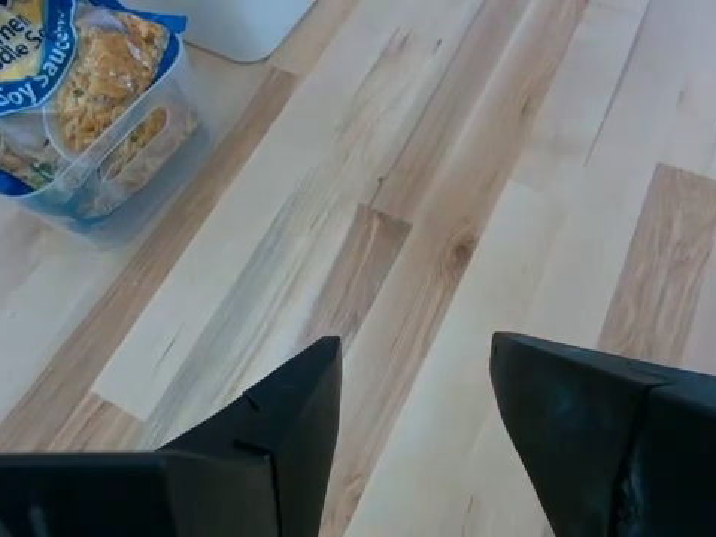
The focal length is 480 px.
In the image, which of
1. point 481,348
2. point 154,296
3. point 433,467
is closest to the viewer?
point 433,467

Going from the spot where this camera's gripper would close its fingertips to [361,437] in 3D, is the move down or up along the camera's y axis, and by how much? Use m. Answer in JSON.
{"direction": "down", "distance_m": 0.074}

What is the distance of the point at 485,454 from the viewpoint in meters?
0.261

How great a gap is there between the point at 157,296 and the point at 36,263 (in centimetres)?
9.0

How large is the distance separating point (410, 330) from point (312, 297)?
0.064m

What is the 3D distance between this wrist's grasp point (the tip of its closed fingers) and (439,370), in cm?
17.9

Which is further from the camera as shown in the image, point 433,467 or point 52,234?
point 52,234

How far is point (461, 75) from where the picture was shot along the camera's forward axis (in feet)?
1.194

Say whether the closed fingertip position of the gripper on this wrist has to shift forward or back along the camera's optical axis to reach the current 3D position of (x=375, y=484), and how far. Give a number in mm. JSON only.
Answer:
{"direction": "forward", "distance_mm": 150}

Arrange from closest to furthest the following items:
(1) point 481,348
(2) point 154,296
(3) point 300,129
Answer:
(1) point 481,348 < (2) point 154,296 < (3) point 300,129

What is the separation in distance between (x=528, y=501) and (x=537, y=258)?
0.142 m

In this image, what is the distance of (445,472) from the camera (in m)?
0.258

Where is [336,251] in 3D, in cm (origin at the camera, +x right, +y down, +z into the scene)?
(-1.4, -1.1, 31.4)

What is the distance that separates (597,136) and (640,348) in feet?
0.498

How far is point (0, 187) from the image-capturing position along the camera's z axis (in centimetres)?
25.4

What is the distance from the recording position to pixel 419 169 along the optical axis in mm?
334

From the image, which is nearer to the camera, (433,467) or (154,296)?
(433,467)

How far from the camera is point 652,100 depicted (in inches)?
13.56

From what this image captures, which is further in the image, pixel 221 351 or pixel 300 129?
pixel 300 129

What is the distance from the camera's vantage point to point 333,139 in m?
0.349

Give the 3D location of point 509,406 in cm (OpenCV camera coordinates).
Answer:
(3.0, 2.7, 9.3)

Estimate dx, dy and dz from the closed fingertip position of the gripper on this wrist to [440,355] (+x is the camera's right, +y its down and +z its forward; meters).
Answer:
(0.036, 0.031, 0.174)

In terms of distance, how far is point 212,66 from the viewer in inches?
15.03

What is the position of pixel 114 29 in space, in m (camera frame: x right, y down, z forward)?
(-0.132, -0.130, 0.264)

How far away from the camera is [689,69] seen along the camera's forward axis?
0.353 metres

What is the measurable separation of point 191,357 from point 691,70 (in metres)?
0.408

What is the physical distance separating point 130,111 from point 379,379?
20.8 cm
